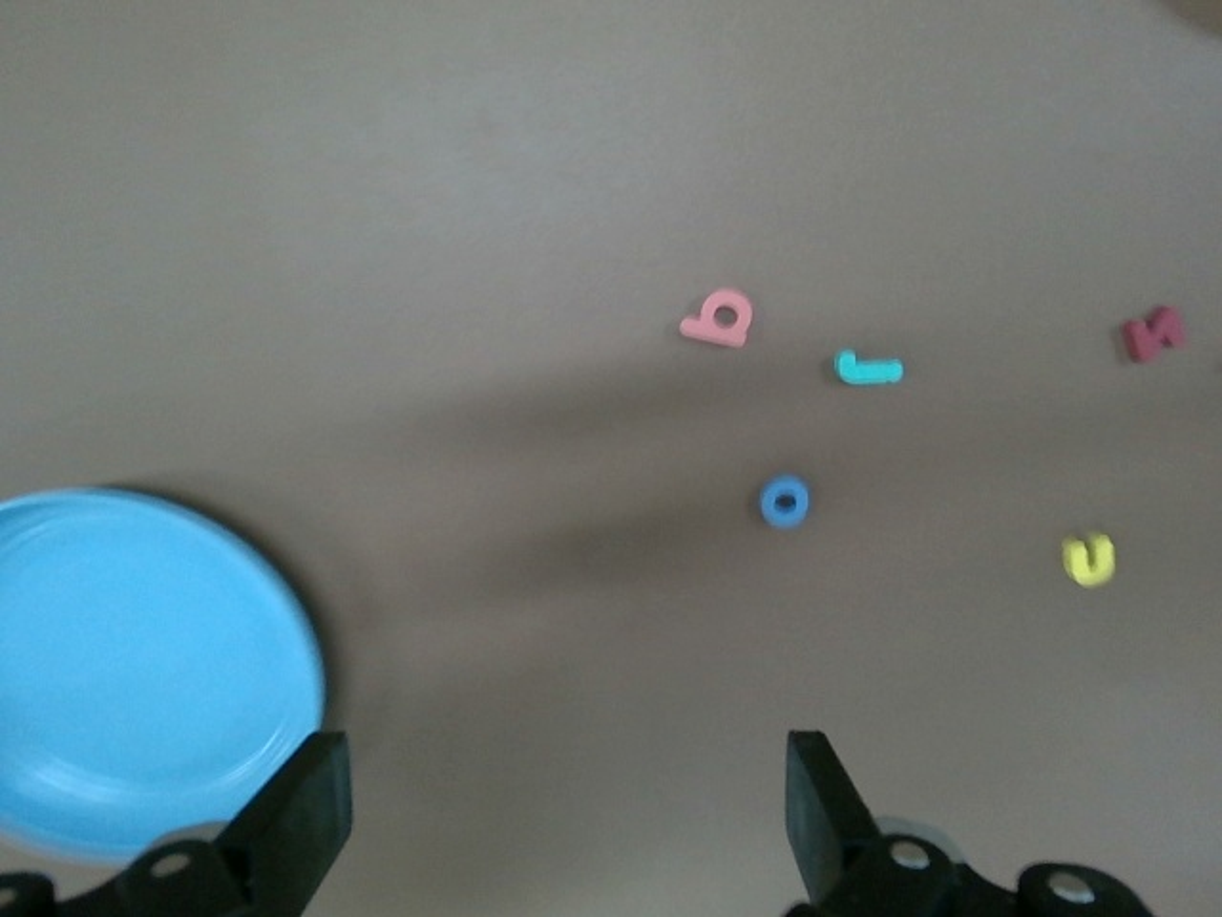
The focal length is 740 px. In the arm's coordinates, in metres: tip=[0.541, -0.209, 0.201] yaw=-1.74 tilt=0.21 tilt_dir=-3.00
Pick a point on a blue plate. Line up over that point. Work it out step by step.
Blue plate: at (163, 686)
Where the gripper would land: (566, 472)
Offset right in the image ≈ -0.209 m
Offset up in the image ≈ -0.102 m
Image right, in the arm's axes = (cos(yaw), sin(yaw)) = (cos(-1.74), sin(-1.74)) = (-0.168, -0.986)
Image up, in the arm's axes = (-sin(yaw), cos(yaw)) = (0.986, -0.168)
Move = offset right × image right + offset up × image up = -0.209 × (-0.168, -0.986) + (-0.102) × (0.986, -0.168) = (-0.065, 0.223) m
New position = tip + move = (0.541, -0.209) + (-0.065, 0.223) = (0.476, 0.014) m
Distance to move = √((-0.065)² + 0.223²) = 0.232 m
Lined up to begin with (within 0.02 m)? 0.232 ≥ 0.02, so no
